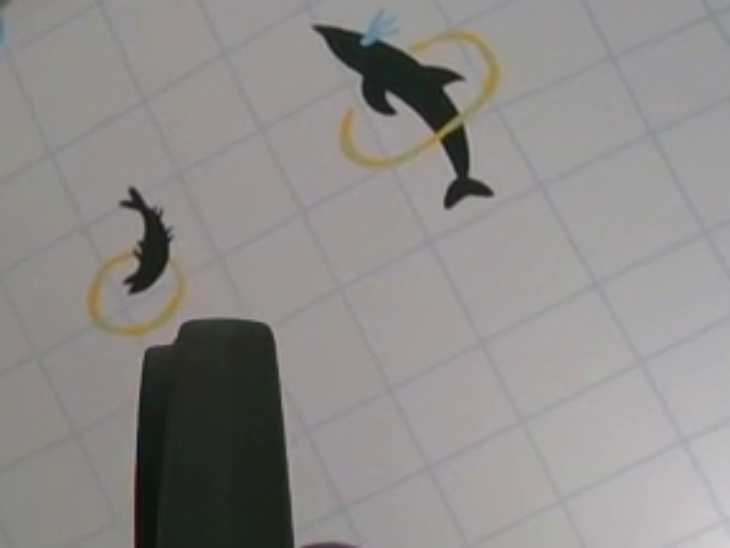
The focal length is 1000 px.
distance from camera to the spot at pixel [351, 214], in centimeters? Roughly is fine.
79cm
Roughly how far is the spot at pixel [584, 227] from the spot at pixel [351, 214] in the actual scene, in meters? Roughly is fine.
0.18m
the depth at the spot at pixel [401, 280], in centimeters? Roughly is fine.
79cm
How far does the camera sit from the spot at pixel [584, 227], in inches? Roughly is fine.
31in
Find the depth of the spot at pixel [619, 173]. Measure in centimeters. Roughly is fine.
80cm
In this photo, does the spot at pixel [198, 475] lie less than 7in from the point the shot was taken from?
yes
